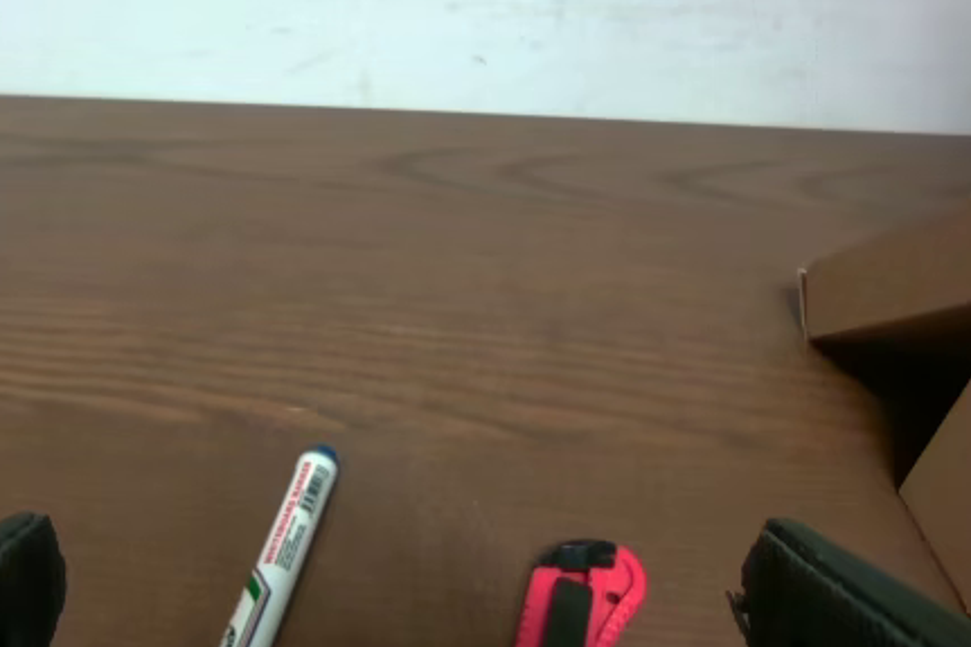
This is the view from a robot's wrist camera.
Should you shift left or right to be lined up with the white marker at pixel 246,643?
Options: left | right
left
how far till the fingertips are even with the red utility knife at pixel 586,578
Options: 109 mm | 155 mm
109 mm
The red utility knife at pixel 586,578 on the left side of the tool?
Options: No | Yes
No
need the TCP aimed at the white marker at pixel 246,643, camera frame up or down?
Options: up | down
down
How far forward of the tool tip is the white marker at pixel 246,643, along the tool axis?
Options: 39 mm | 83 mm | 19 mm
83 mm
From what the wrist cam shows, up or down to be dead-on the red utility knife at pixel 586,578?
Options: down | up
down
